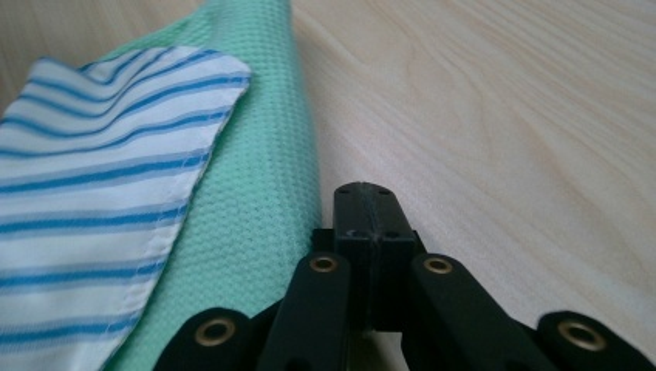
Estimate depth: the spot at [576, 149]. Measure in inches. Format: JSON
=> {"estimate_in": 4.8}
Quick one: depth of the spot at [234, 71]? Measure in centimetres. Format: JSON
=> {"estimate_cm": 10.1}
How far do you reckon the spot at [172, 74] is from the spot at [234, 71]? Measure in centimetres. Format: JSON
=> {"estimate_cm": 2.8}
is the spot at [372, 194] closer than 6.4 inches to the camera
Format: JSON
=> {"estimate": true}
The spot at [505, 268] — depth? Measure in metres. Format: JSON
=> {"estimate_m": 0.106}
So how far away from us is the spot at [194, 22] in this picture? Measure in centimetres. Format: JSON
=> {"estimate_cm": 14.1}
